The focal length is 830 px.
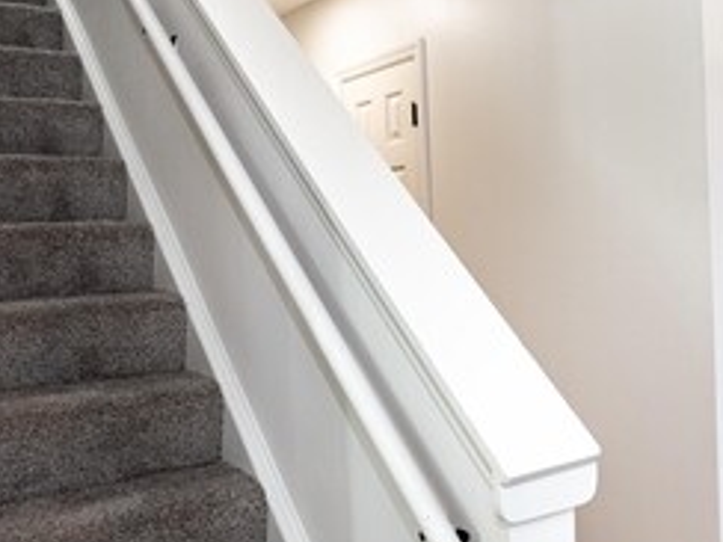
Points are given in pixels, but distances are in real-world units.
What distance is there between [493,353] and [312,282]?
44 centimetres

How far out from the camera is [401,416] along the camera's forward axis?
1.30 meters

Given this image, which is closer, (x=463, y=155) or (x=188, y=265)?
(x=188, y=265)

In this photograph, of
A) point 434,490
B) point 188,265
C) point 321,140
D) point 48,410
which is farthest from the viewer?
point 188,265

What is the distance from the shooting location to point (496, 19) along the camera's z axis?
278 cm

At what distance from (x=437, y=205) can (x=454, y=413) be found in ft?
6.91

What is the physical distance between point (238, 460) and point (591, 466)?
997 millimetres

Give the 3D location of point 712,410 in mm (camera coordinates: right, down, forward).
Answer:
(947, 377, 2098)

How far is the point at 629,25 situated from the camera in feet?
7.46

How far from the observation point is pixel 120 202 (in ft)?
8.33

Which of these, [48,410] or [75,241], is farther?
[75,241]

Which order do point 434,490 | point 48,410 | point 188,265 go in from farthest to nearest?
point 188,265, point 48,410, point 434,490

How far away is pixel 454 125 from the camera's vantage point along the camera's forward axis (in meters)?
3.04

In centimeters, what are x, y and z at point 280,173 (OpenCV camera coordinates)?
(-14, -19, 166)

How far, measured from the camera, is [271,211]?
1685 mm

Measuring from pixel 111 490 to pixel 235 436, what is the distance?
26cm

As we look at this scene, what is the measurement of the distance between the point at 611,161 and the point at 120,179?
4.62ft

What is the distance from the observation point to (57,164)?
2.47 m

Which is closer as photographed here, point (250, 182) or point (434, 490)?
point (434, 490)

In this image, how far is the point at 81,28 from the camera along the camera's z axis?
2.93 metres

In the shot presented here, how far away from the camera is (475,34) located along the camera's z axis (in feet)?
9.46

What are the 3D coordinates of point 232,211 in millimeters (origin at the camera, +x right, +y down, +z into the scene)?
(-260, -130, 1915)

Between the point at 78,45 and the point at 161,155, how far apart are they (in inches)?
31.5
